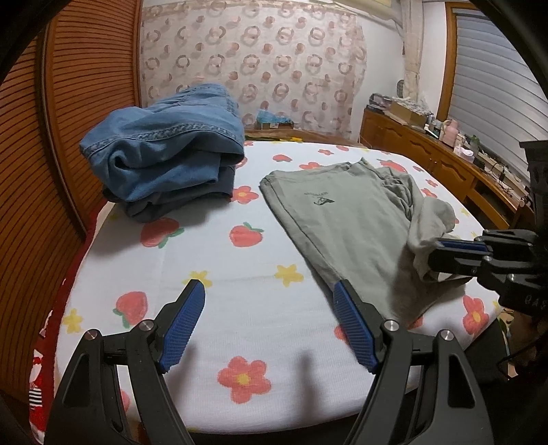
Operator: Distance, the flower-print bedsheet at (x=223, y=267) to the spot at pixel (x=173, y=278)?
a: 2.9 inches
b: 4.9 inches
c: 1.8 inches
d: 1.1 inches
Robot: c
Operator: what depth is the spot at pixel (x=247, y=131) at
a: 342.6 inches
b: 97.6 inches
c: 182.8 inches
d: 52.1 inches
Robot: d
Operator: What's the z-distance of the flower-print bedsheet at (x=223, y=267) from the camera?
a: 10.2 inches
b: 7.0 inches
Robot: b
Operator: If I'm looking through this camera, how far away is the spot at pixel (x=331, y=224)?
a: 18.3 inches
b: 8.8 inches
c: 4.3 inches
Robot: b
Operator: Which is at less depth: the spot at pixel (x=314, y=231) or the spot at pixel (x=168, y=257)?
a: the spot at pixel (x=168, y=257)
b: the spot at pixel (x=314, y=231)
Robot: a
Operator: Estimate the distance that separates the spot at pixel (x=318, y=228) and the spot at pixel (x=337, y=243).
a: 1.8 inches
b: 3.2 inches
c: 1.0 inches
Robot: c
